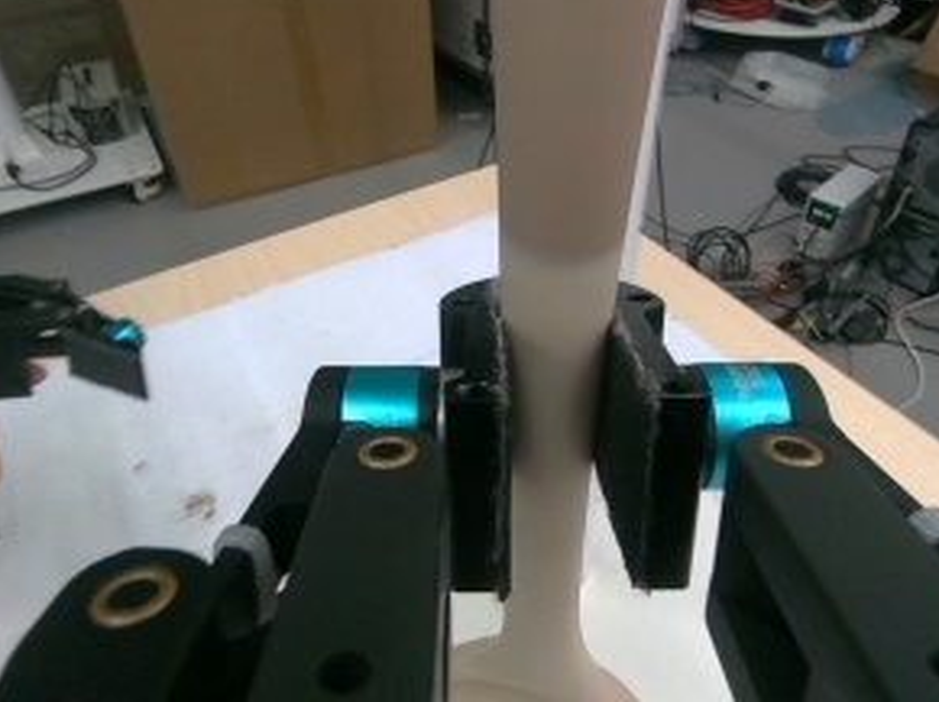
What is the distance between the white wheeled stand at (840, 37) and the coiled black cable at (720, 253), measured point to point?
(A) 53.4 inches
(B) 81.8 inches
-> A
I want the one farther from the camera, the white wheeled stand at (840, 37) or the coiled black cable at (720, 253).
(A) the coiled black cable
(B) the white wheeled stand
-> B
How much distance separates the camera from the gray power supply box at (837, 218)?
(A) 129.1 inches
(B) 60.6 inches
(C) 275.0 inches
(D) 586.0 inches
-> B
